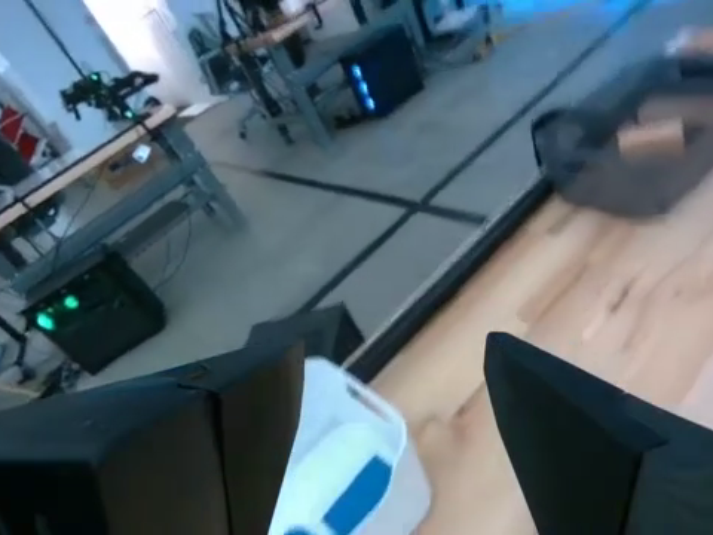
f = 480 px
Q1. Camera distance of the spot at pixel [446, 171]? Roughly is fine.
A1. 258 cm.

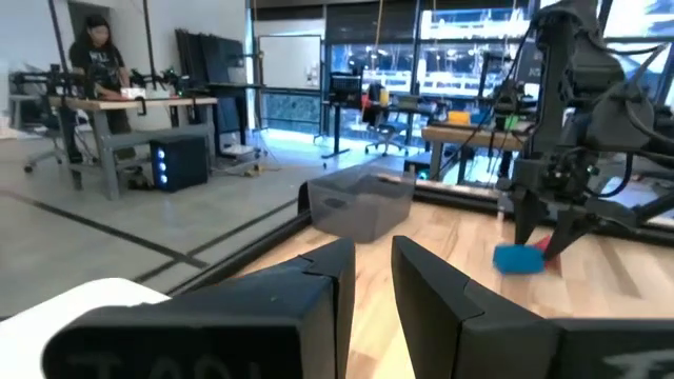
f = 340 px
Q2. Camera distance of the spot at pixel [443, 355]? Roughly is fine.
A2. 6 cm.

